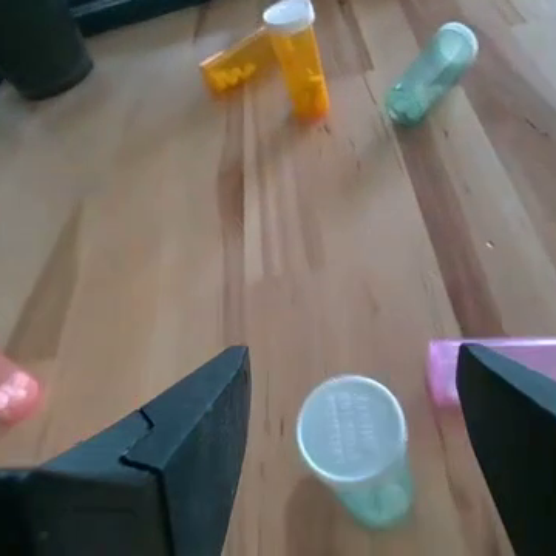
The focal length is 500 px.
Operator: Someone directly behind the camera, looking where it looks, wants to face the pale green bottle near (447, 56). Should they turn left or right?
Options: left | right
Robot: right
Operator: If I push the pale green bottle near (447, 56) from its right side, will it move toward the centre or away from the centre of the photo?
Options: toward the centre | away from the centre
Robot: toward the centre
